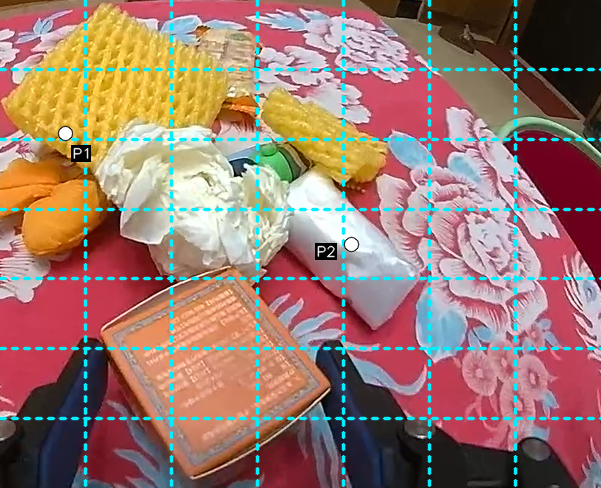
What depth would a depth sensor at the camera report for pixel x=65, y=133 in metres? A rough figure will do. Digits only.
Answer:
0.14
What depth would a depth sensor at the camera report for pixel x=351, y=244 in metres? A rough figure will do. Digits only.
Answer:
0.17
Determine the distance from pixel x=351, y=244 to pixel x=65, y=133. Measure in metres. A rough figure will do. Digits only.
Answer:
0.12
